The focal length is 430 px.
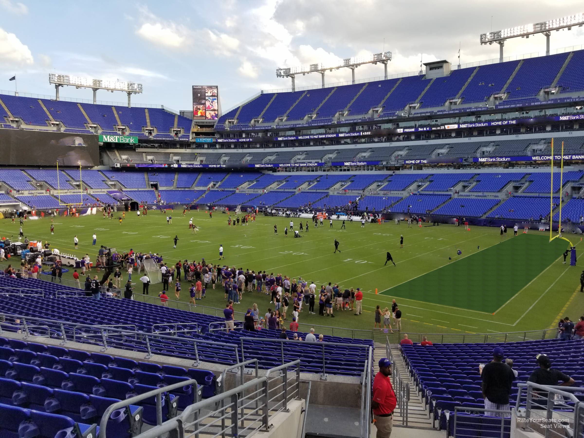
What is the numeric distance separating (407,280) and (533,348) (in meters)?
12.4

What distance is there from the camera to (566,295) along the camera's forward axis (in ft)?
72.4

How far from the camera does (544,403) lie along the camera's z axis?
6504mm

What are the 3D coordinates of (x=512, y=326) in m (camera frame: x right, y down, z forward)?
(9.29, 4.54, 18.06)

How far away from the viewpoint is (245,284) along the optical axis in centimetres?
2402

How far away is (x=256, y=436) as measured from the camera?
4855mm

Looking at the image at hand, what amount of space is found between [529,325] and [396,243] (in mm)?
19672

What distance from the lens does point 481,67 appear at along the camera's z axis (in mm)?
74812

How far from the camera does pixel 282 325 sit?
673 inches

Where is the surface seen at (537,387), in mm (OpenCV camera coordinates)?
(2896, 1986, 5047)

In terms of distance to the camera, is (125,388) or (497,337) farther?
(497,337)

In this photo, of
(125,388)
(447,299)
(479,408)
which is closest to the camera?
(125,388)

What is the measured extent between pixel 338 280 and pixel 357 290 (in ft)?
16.3

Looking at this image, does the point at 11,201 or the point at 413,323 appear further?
the point at 11,201

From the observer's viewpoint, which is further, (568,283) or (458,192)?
(458,192)

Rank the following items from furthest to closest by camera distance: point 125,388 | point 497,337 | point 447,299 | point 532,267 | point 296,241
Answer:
point 296,241
point 532,267
point 447,299
point 497,337
point 125,388

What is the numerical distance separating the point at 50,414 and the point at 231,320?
36.5ft

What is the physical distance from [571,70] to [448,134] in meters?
19.1

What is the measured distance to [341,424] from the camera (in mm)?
6973

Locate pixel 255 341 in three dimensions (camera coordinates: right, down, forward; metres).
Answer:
(-1.04, 3.52, 12.29)

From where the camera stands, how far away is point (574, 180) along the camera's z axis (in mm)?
53344

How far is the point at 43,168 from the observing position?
72625mm

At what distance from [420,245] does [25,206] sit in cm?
5393
